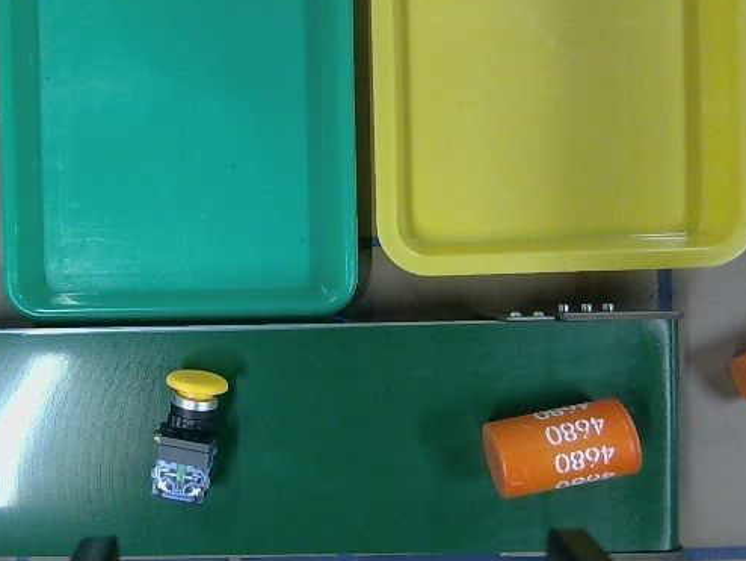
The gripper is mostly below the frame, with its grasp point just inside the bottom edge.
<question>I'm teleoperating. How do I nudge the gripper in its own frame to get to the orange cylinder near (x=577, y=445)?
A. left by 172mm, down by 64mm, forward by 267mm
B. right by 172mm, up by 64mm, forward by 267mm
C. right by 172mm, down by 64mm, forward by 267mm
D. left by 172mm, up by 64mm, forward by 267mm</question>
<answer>C</answer>
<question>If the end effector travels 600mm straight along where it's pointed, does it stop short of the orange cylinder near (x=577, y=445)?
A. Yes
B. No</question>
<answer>B</answer>
